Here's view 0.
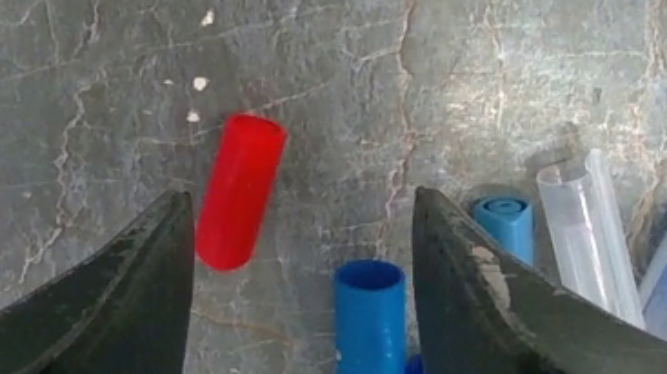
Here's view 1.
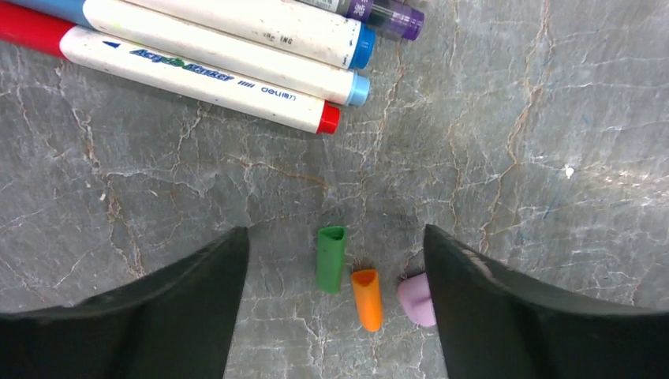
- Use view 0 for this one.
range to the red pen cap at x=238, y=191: 159mm.
